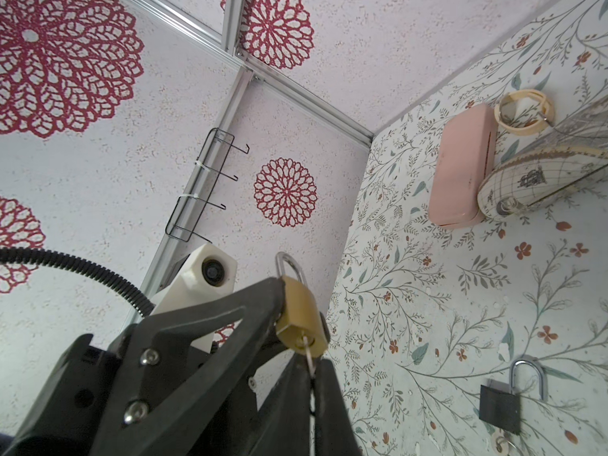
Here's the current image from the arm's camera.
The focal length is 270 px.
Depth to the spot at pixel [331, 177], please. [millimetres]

742

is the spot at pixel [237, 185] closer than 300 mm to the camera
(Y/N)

N

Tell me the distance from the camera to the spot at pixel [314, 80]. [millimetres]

669

